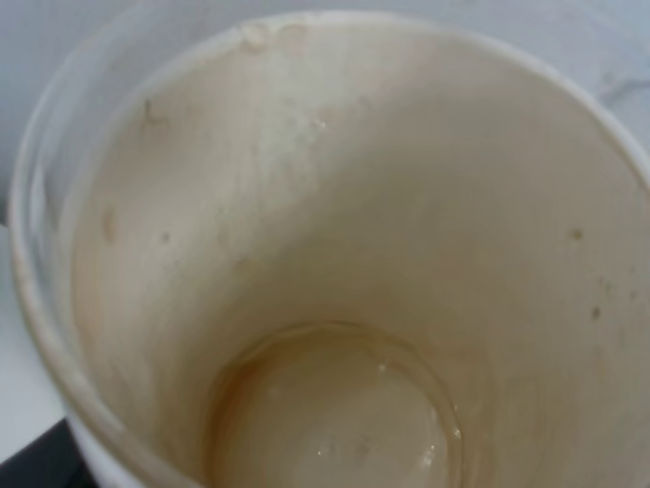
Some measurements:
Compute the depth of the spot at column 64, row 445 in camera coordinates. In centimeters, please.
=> Close to 9.1 centimeters.
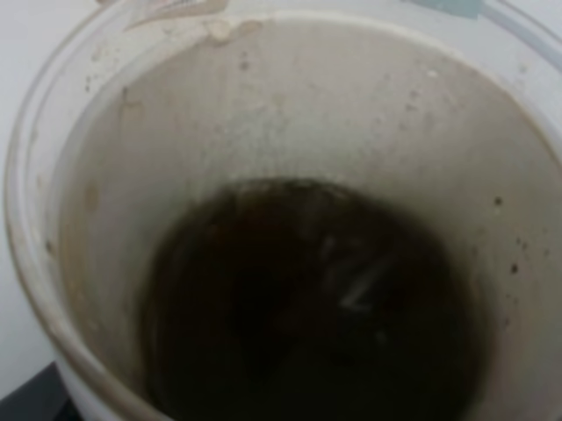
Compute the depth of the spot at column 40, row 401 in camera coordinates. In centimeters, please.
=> Close to 8.7 centimeters.
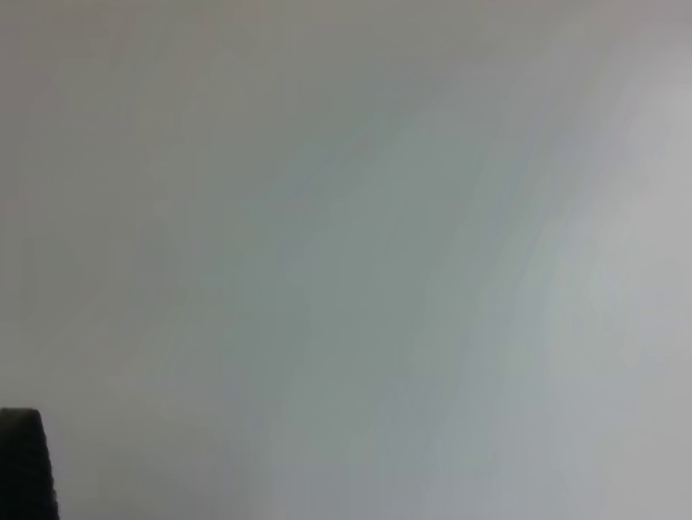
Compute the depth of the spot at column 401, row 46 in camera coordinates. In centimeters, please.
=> Close to 50.7 centimeters.
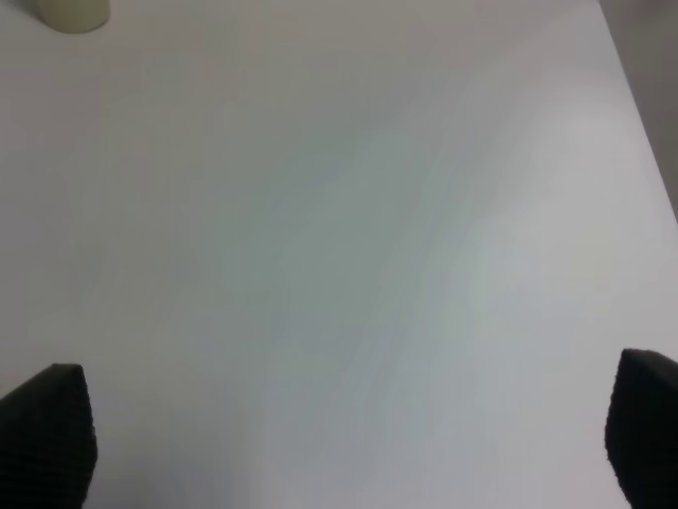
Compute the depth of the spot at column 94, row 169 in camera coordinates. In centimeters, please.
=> Close to 42.3 centimeters.
